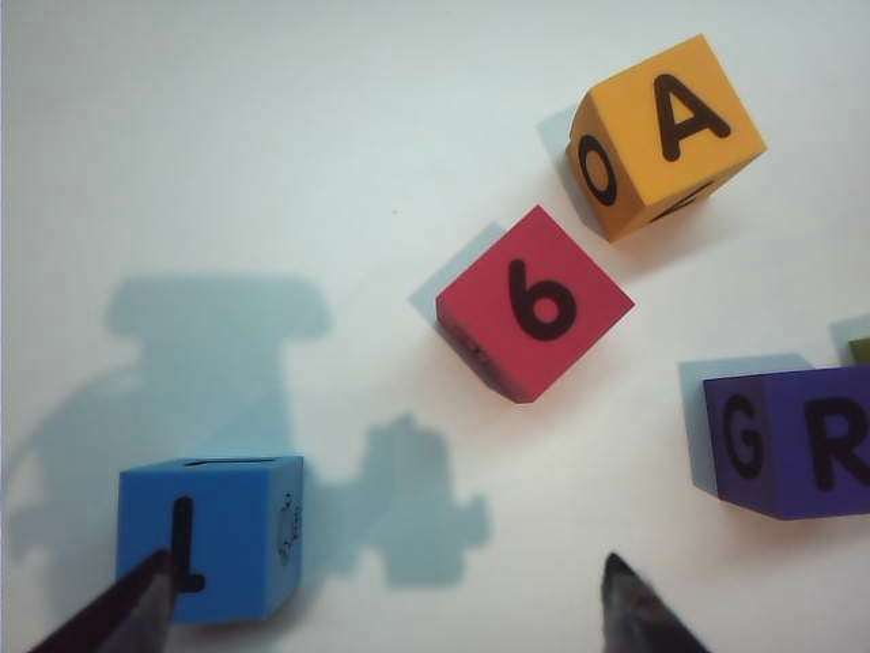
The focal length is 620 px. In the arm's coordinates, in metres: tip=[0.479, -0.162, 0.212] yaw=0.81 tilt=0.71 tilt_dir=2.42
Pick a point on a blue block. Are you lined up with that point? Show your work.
Blue block: pixel (211, 533)
Spot straight below the gripper: (435, 498)
Error right in the picture ≈ -0.072 m
Error up in the picture ≈ -0.009 m
Picture right, in the arm's axes = (cos(yaw), sin(yaw)) = (cos(0.81), sin(0.81)) = (0.689, 0.724)
Picture up, in the arm's axes = (-sin(yaw), cos(yaw)) = (-0.724, 0.689)
Move = error right · picture right + error up · picture up = -0.072 · (0.689, 0.724) + (-0.009) · (-0.724, 0.689) = (-0.043, -0.058) m
New position = tip + move = (0.479, -0.162) + (-0.043, -0.058) = (0.436, -0.220) m
Distance to move = √((-0.043)² + (-0.058)²) = 0.072 m
Lined up (within 0.02 m)? 0.072 ≥ 0.02, so no
